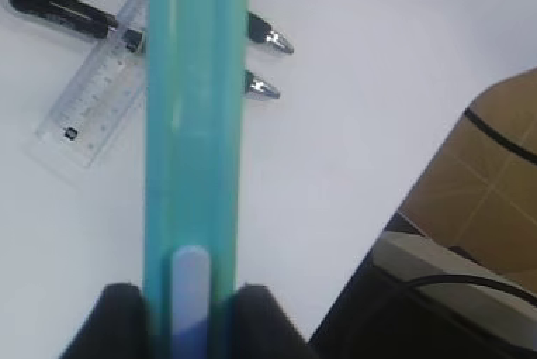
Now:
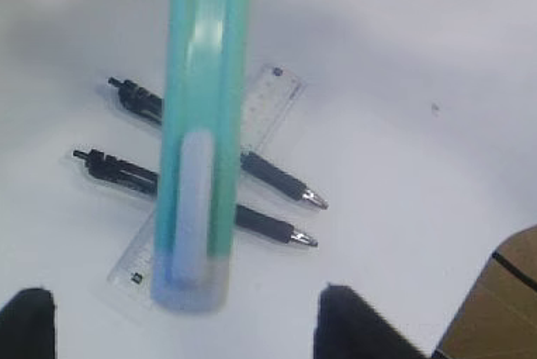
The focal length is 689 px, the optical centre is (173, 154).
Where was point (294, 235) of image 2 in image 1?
[254, 85]
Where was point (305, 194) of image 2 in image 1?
[269, 36]
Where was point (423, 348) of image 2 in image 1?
[386, 209]
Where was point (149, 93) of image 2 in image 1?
out of view
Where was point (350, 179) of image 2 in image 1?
[321, 20]
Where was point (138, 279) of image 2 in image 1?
[72, 134]
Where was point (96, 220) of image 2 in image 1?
[20, 63]
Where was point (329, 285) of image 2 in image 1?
[290, 141]
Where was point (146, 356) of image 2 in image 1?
[82, 220]
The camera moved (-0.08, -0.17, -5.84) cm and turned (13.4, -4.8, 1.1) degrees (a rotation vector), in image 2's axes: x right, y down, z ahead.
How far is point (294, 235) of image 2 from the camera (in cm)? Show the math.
Same point in image 1: (254, 85)
Lens distortion: small
Without the rotation = (254, 85) rotated by (-13.4, 4.8, -1.1) degrees = (314, 245)
Disparity in x = 314 - 294 = 20 px
Pixels from centre = 314 - 173 = 141 px
Depth = (focal length * move right - pixels from centre * move ahead) / disparity = (689 * (-0.08) - 141 * (-5.84)) / 20 = (-55.12 - (-823.44)) / 20 = 768.32 / 20 = 38.4 cm
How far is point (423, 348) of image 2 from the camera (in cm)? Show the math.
Same point in image 1: (386, 209)
Lens distortion: small
Without the rotation = (386, 209) rotated by (-13.4, 4.8, -1.1) degrees = (466, 377)
Disparity in x = 466 - 423 = 43 px
Pixels from centre = 466 - 173 = 293 px
Depth = (focal length * move right - pixels from centre * move ahead) / disparity = (689 * (-0.08) - 293 * (-5.84)) / 43 = (-55.12 - (-1711.12)) / 43 = 1656 / 43 = 38.5 cm
